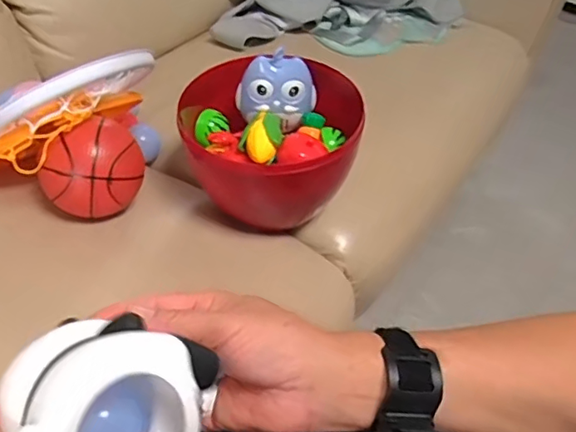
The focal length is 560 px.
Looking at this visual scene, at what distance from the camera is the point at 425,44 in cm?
109.9

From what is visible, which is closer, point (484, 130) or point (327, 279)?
point (327, 279)

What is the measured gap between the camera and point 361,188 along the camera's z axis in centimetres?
166.1

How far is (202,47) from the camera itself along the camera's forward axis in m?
0.98

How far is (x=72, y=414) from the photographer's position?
260 mm

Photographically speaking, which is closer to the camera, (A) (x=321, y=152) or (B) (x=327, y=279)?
(A) (x=321, y=152)

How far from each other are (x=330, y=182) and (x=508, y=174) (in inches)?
49.79

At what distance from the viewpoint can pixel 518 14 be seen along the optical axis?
1185 millimetres

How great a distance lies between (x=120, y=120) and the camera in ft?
2.63

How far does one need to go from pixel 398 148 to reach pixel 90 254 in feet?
3.48

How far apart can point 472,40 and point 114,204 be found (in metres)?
0.90

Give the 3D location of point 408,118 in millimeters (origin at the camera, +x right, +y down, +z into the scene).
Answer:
(298, -242, 1395)

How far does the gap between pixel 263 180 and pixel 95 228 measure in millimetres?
204

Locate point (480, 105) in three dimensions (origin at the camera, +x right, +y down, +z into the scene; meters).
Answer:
(0.474, -0.272, 1.403)

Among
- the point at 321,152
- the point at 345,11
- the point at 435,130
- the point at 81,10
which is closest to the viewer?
the point at 321,152

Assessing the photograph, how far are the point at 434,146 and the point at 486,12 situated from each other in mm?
418

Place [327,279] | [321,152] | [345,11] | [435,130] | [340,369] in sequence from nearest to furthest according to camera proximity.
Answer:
[340,369] → [321,152] → [327,279] → [345,11] → [435,130]

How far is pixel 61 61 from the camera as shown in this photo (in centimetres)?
83.8

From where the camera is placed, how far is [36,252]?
591 mm

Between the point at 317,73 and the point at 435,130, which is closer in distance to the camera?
the point at 317,73

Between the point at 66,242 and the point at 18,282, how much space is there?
65 millimetres

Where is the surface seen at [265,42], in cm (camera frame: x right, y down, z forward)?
(-4.1, -31.2, 99.9)

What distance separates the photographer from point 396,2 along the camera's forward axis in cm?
110.6
